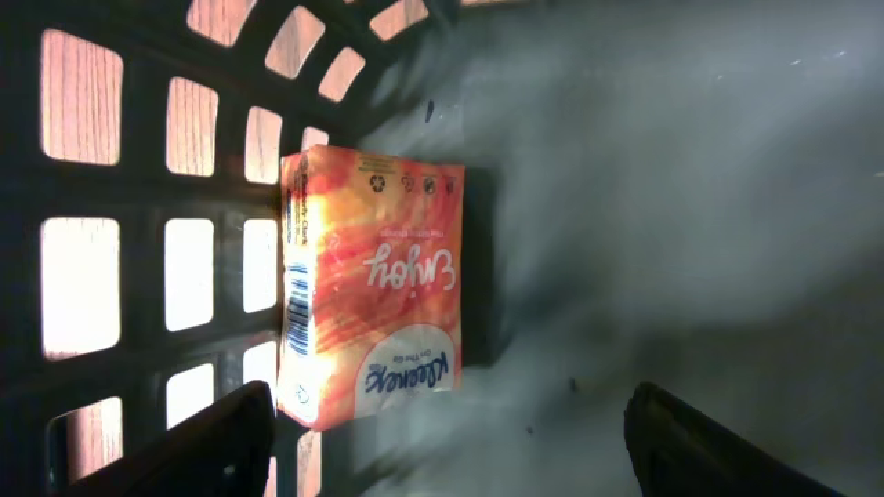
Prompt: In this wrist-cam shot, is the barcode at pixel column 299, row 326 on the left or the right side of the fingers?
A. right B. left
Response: B

